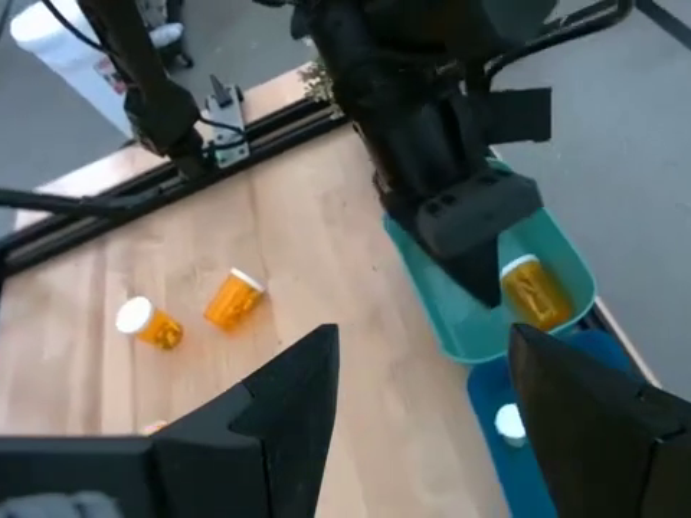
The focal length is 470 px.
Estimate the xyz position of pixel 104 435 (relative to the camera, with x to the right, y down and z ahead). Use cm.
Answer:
(-27.7, 20.4, 55.1)

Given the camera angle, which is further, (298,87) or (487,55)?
(298,87)

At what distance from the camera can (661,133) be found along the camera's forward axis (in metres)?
1.459

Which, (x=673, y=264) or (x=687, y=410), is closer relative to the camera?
(x=687, y=410)

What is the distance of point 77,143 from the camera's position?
2498 millimetres

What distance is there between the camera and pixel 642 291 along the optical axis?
1.223 m

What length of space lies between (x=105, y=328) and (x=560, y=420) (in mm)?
667

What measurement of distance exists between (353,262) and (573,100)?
4.899 feet

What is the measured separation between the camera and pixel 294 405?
0.070 m

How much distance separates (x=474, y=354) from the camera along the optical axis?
0.452 meters

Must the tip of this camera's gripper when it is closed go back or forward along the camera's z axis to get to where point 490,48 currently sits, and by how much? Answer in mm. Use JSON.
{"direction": "forward", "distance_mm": 84}

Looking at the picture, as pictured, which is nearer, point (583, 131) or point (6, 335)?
point (6, 335)

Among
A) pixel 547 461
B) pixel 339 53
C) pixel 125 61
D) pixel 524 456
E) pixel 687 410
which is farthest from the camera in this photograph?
pixel 125 61

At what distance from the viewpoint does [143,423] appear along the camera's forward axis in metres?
0.542

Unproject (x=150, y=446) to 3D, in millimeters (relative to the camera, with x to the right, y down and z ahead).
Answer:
(-15, 14, 36)

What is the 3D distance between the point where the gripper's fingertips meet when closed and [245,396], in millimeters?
50

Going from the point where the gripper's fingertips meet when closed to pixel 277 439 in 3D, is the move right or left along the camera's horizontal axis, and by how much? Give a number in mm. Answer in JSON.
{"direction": "left", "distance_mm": 27}

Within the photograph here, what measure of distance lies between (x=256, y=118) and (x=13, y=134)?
106.80 inches

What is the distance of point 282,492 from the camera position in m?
0.066

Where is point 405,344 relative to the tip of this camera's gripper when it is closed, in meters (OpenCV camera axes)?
(0.046, 0.071, 0.380)

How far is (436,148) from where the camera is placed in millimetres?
259

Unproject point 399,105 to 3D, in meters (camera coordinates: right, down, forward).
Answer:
(0.030, -0.083, 0.251)

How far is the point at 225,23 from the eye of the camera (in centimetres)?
271.4

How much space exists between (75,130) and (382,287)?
2.623m

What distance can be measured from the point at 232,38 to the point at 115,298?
92.22 inches

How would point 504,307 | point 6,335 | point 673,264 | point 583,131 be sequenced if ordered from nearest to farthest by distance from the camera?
1. point 504,307
2. point 6,335
3. point 673,264
4. point 583,131

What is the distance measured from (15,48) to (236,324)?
12.751 feet
